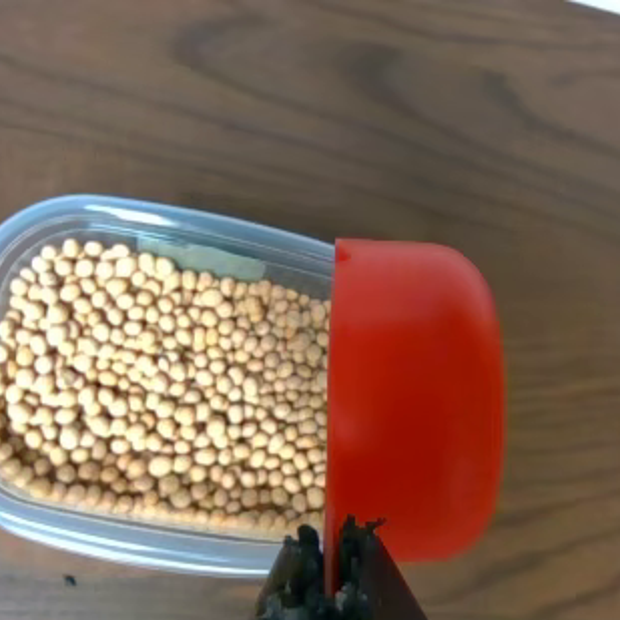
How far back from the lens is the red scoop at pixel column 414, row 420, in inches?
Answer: About 4.0 inches.
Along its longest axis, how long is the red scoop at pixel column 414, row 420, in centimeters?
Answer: About 5.5 centimeters.
